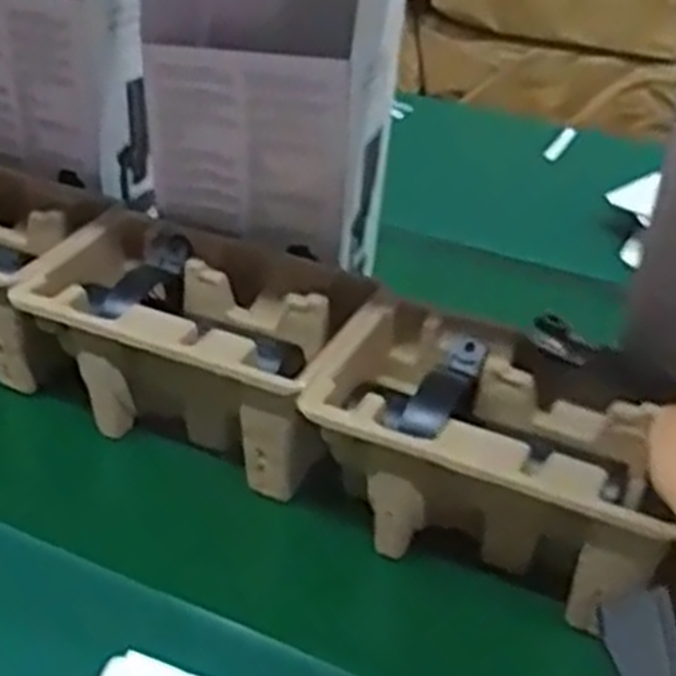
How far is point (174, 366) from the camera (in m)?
0.652
